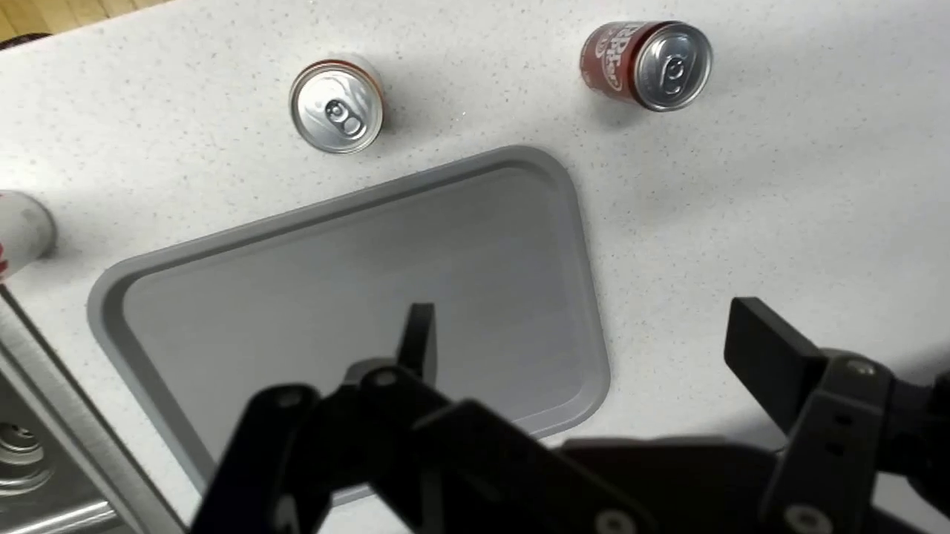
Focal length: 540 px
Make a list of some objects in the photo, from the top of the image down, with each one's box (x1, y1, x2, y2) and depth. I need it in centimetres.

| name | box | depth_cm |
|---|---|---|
| red soda can | [580, 21, 712, 111] | 34.7 |
| gray plastic tray | [88, 146, 609, 490] | 48.3 |
| white soda can | [0, 190, 55, 283] | 38.5 |
| metal sink | [0, 286, 184, 534] | 64.9 |

